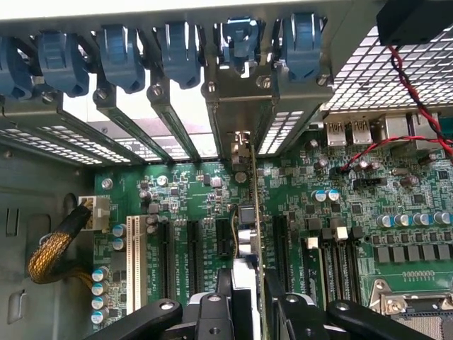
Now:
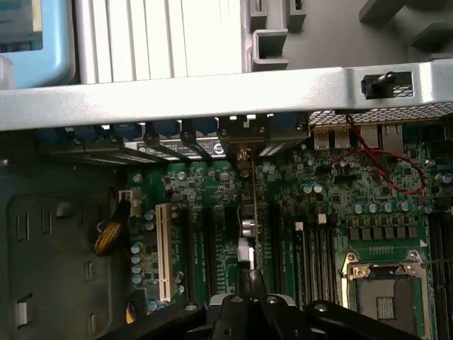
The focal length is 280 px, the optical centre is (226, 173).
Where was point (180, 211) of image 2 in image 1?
[159, 225]
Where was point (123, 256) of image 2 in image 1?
[82, 286]
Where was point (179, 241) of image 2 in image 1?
[156, 264]
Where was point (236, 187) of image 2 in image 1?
[230, 195]
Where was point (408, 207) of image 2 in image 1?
[450, 218]
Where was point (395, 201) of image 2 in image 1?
[431, 212]
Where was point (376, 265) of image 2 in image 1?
[415, 297]
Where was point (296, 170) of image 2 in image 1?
[305, 173]
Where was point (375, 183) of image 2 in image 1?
[404, 189]
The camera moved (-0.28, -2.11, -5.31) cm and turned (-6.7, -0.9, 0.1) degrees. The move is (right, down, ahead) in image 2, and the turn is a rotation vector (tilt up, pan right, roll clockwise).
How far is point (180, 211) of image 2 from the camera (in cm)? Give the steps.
Same point in image 1: (159, 225)
Lens distortion: small
Corrected for the turn = (159, 225) rotated by (6.7, 0.9, -0.1) degrees = (165, 192)
Shift in y = 192 − 211 = -19 px
Pixels from centre = 192 − 173 = 19 px
Depth = (focal length × move down − pixels from centre × move ahead) ÷ shift = (280 × (-2.11) − 19 × (-5.31)) ÷ (-19) = (-590.8 − (-100.89)) ÷ (-19) = -489.91 ÷ (-19) = 25.8 cm
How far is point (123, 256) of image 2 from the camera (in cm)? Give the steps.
Same point in image 1: (82, 286)
Lens distortion: small
Corrected for the turn = (82, 286) rotated by (6.7, 0.9, -0.1) degrees = (93, 249)
Shift in x = 93 − 123 = -30 px
Pixels from centre = 93 − 226 = -133 px
Depth = (focal length × move right − pixels from centre × move ahead) ÷ shift = (280 × (-0.28) − (-133) × (-5.31)) ÷ (-30) = (-78.4 − 706.23) ÷ (-30) = -784.63 ÷ (-30) = 26.2 cm
